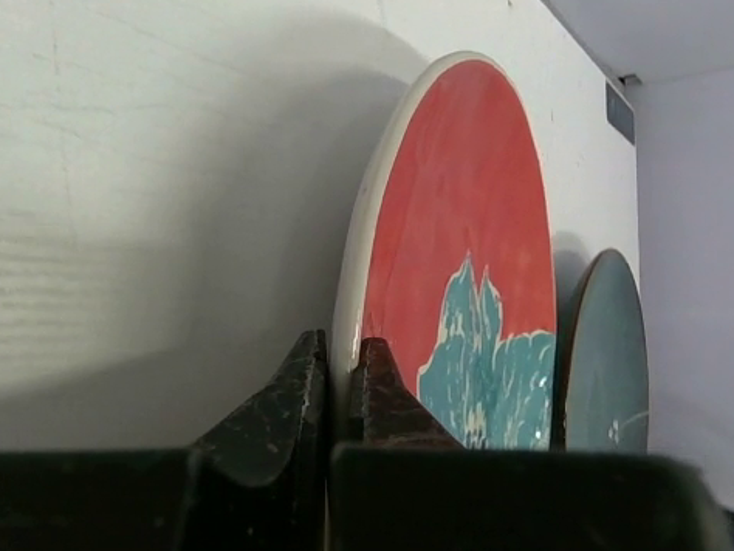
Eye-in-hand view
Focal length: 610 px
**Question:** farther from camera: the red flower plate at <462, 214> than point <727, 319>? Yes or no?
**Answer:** no

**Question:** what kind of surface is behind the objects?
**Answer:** It's a white, slightly scuffed surface with a few faint scratches and shadows on it.

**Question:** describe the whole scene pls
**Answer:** A dark two-jaw gripper at the bottom of the frame has the pale rim of a red and teal plate between its fingers. A plainer grey-blue disc with a brownish edge stands on the right. Behind them is a scuffed white surface with soft shadows, and a pale lavender-grey area fills the right edge.

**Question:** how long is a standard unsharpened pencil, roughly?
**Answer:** About 19 cm, or 7.5 inches, including the eraser.

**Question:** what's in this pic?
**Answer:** A dark gripper is closed around the rim of a red plate with a teal flower design, with a second, grey-blue round piece next to it.

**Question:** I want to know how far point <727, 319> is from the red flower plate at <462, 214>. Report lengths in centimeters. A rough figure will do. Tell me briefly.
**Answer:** approx 50cm

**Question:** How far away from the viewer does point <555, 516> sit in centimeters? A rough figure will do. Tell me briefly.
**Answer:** About 3cm from the camera.

